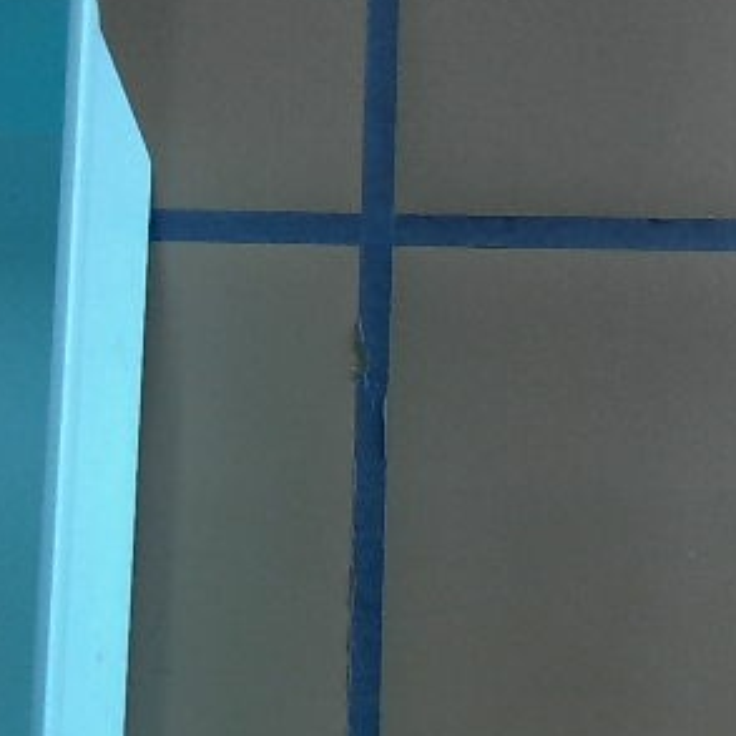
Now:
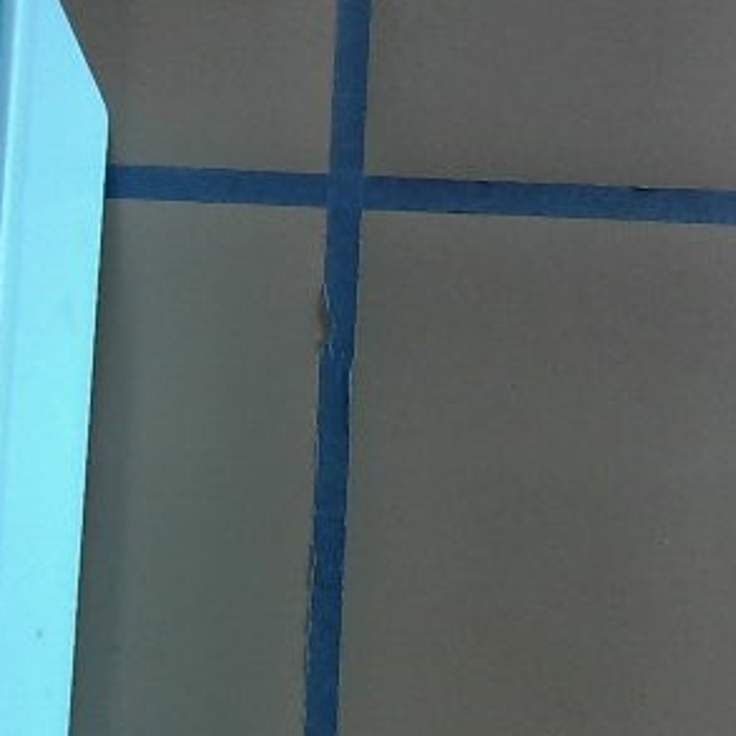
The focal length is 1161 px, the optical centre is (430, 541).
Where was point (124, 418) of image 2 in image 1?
[170, 450]
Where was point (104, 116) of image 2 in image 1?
[148, 164]
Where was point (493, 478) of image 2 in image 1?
[524, 499]
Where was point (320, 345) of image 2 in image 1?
[355, 376]
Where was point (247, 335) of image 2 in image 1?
[286, 368]
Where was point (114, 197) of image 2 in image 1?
[158, 240]
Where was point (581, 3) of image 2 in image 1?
[596, 47]
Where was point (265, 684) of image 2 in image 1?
[310, 701]
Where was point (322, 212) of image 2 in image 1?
[355, 249]
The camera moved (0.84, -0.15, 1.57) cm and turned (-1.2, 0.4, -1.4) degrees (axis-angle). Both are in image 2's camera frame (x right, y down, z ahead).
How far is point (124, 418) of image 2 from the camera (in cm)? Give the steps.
Same point in image 1: (170, 450)
Lens distortion: small
Corrected for the turn = (170, 450) rotated by (1.2, -0.4, 1.4) degrees = (164, 419)
Disparity in x = 164 - 124 = 40 px
Pixels from centre = 164 - 430 = -266 px
Depth = (focal length * move right - pixels from centre * move ahead) / disparity = (1161 * 0.84 - (-266) * 1.57) / 40 = (975.24 - (-417.62)) / 40 = 1392.86 / 40 = 34.8 cm
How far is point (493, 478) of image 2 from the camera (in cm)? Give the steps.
Same point in image 1: (524, 499)
Lens distortion: small
Corrected for the turn = (524, 499) rotated by (1.2, -0.4, 1.4) degrees = (517, 477)
Disparity in x = 517 - 493 = 24 px
Pixels from centre = 517 - 430 = 87 px
Depth = (focal length * move right - pixels from centre * move ahead) / disparity = (1161 * 0.84 - 87 * 1.57) / 24 = (975.24 - 136.59) / 24 = 838.65 / 24 = 34.9 cm
